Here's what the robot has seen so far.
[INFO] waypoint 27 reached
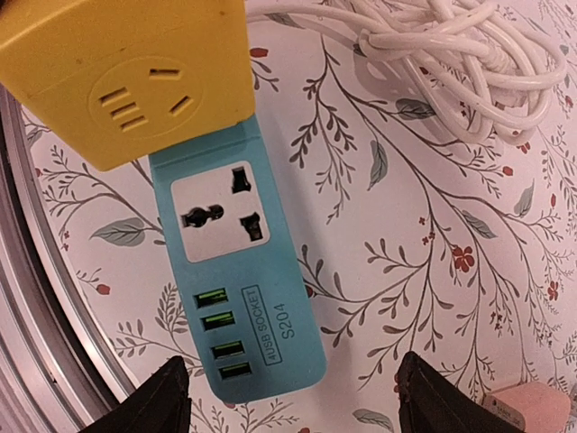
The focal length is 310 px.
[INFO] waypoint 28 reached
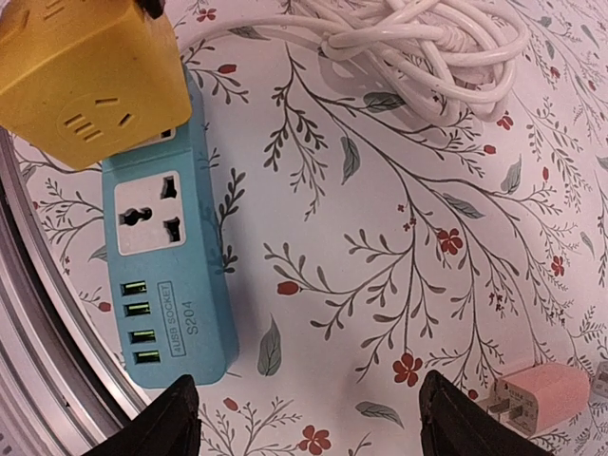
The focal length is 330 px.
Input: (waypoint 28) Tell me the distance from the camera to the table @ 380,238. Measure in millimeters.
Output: 165 millimeters
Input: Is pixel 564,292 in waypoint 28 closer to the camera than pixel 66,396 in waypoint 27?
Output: No
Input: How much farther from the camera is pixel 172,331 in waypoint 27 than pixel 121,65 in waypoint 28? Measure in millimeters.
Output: 64 millimeters
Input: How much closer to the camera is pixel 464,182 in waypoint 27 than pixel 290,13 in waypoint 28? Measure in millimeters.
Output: 28 millimeters
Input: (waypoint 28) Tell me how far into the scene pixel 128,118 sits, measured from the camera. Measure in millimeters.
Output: 99 millimeters
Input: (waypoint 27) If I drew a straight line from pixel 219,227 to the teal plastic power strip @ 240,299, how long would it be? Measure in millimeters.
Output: 28 millimeters
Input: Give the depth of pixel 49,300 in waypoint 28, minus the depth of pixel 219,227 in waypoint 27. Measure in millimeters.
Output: 55 millimeters
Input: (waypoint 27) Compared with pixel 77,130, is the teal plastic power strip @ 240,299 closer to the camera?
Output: No
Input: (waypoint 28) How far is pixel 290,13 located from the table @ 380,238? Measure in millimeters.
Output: 157 millimeters
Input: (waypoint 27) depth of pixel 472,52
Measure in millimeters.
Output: 114 millimeters
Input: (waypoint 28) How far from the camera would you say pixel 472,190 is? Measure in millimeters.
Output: 172 millimeters
